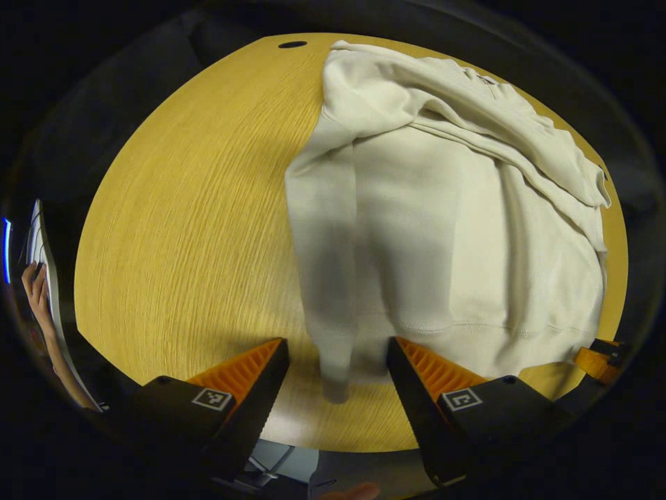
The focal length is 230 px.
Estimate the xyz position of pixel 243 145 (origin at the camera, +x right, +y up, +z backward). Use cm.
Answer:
(-7.5, 9.8, -15.5)

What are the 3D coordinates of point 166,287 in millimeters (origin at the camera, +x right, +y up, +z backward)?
(-143, -34, -148)

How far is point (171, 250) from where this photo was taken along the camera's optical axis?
0.15m

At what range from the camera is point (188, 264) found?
0.492 ft

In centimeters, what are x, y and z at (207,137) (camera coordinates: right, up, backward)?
(-11.7, 11.8, -15.6)

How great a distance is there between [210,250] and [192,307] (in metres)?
0.06

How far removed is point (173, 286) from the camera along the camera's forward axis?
0.485 feet

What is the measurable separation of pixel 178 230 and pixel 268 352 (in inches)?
5.14

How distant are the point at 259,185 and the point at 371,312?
0.423 feet

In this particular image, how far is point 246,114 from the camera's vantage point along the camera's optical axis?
0.16 metres

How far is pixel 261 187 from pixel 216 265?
7.4 centimetres

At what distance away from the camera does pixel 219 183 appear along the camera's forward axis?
15.3 centimetres

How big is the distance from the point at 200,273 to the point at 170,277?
0.03 meters

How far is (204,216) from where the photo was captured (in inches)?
5.98

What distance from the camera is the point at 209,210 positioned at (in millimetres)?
152

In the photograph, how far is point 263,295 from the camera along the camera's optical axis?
147mm

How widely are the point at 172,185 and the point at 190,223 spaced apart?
5.1cm

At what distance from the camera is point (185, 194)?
0.15 metres
